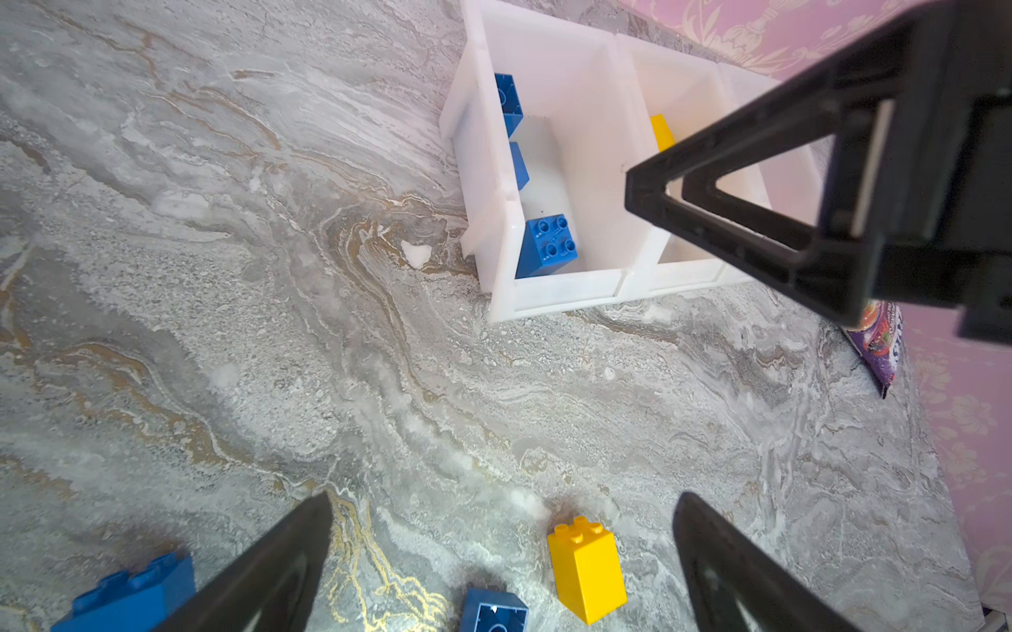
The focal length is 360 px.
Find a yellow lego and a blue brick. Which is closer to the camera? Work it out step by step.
Yellow lego: at (581, 543), depth ≈ 22.3 cm
Blue brick: at (493, 611), depth ≈ 20.2 cm
Depths: 20.2 < 22.3
Closer to the camera: blue brick
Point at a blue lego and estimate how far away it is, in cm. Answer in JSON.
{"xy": [550, 248], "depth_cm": 24.4}
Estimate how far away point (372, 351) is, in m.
0.22
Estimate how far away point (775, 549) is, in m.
0.33
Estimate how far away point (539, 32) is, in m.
0.24
